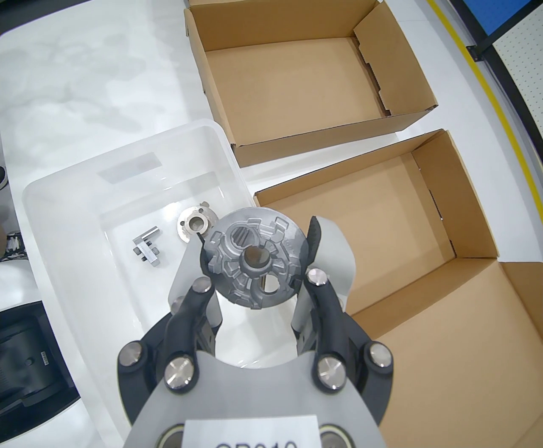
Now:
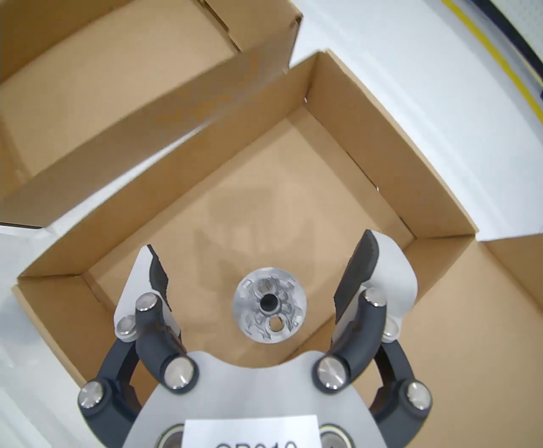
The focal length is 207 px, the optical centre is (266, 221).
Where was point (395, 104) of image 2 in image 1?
hidden
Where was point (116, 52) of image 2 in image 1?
[304, 72]
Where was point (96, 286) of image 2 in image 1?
hidden
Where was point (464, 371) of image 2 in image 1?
[487, 327]
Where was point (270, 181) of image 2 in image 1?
[381, 192]
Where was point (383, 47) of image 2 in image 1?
[455, 130]
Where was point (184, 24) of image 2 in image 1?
[350, 72]
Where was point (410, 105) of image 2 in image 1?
hidden
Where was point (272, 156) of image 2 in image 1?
[385, 177]
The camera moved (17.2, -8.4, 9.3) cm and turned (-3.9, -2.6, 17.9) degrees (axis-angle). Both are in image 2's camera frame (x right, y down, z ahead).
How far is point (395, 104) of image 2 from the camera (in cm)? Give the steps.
Match in image 1: hidden, so can't triangulate
Depth by eye ≈ 27.7 cm
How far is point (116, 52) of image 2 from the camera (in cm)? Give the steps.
Match in image 1: (304, 72)
Lens distortion: too large to triangulate
Depth by eye ≈ 22.3 cm
